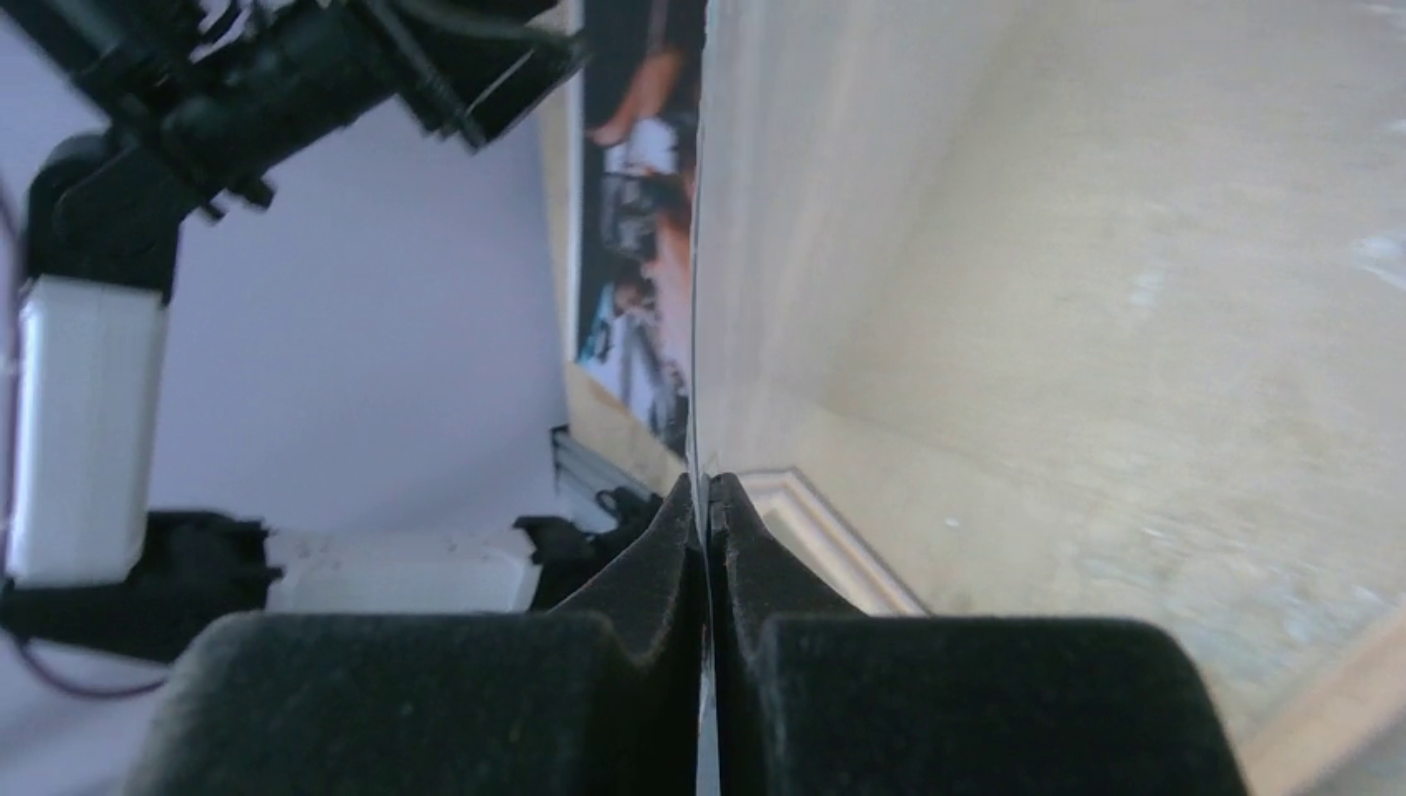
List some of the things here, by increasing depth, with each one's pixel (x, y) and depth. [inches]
wooden frame: [1340, 715], 10.1 in
color photo print: [640, 97], 23.0 in

